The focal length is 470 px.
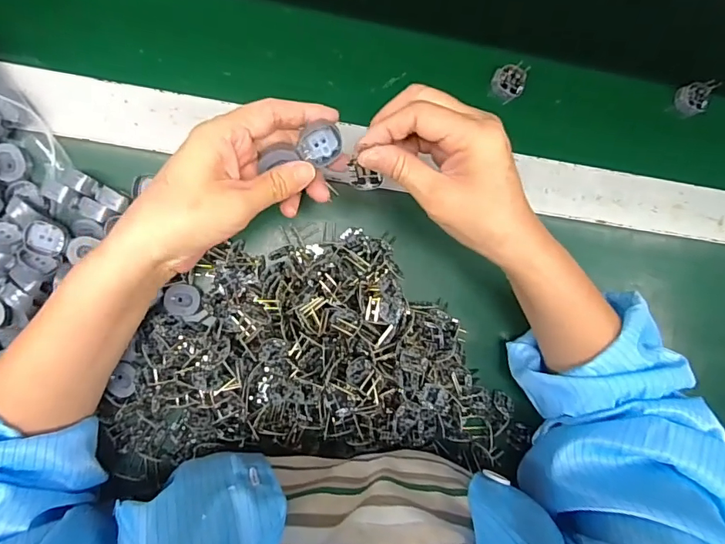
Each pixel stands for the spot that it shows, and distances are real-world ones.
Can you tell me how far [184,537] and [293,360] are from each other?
15.3cm

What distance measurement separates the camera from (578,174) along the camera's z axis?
17.02 inches

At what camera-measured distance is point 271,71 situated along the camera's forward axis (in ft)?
1.320

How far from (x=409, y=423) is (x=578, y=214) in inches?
9.49

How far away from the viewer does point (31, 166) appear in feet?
1.179

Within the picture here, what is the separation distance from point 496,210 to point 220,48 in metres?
0.274

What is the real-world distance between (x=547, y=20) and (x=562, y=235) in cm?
55.1

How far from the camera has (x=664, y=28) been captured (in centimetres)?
68.7

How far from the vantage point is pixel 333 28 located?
1.349 ft

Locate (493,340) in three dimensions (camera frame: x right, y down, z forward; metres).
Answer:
(0.118, 0.062, 0.433)

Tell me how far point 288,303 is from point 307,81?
0.194 m

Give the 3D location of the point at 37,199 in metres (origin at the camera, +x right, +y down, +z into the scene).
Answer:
(-0.251, -0.055, 0.358)

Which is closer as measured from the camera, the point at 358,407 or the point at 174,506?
the point at 174,506

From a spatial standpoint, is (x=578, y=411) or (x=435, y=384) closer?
(x=578, y=411)

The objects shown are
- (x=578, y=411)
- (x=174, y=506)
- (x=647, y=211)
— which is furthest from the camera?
(x=647, y=211)

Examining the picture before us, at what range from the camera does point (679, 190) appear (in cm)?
44.8

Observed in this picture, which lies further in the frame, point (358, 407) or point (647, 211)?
point (647, 211)

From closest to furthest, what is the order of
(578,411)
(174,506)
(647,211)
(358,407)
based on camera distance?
(174,506) < (578,411) < (358,407) < (647,211)

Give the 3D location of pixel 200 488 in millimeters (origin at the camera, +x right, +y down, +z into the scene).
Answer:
(-101, 135, 290)

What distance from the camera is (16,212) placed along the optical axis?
1.104 feet

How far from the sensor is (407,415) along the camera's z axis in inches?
15.44

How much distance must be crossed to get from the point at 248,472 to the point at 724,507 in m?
0.306

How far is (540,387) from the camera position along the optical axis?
0.366 metres
